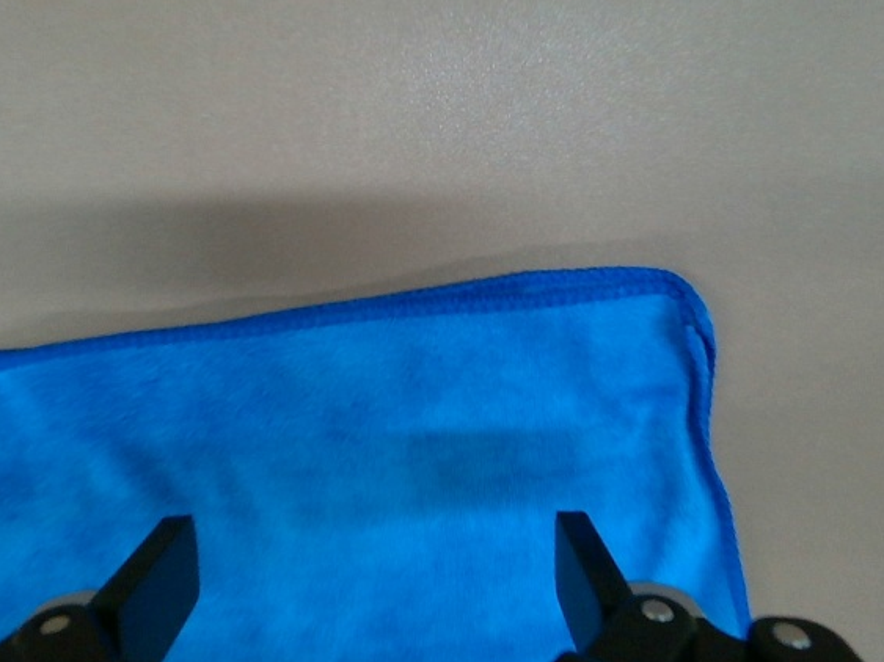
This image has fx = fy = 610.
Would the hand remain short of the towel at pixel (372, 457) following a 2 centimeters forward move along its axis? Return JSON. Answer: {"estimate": true}
